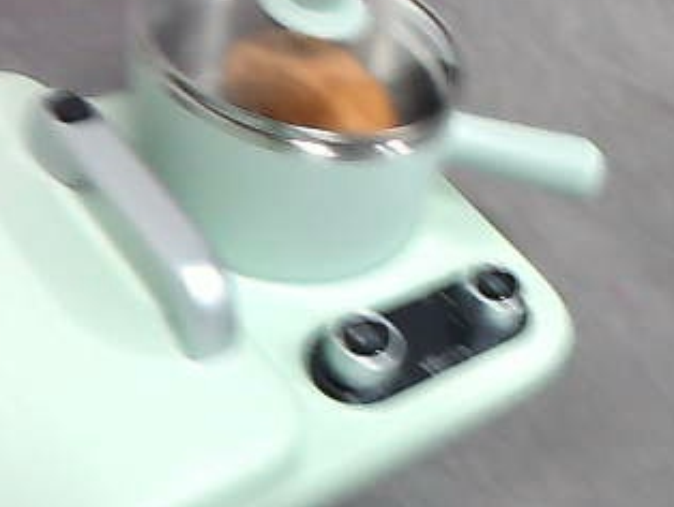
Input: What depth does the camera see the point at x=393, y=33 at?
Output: Its depth is about 50.6 centimetres.
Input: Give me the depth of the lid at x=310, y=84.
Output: About 46.6 centimetres.
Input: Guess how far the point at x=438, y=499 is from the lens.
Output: Depth: 47.8 centimetres.
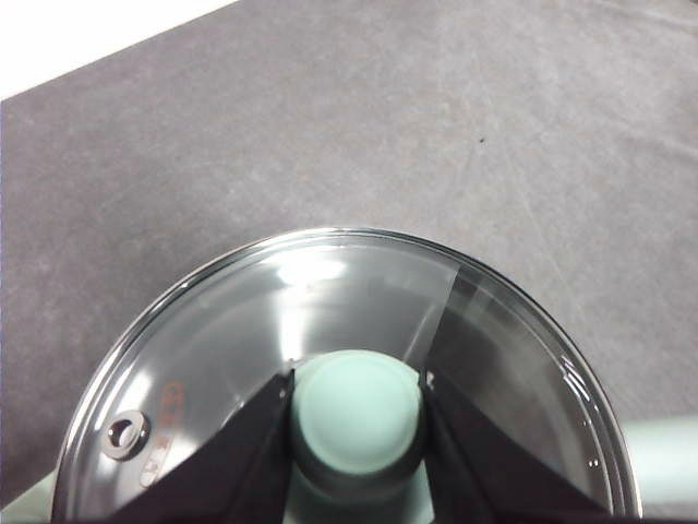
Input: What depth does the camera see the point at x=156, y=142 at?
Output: Its depth is about 39.1 centimetres.
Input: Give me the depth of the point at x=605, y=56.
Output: About 50.3 centimetres.
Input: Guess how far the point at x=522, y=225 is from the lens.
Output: Depth: 37.9 centimetres.
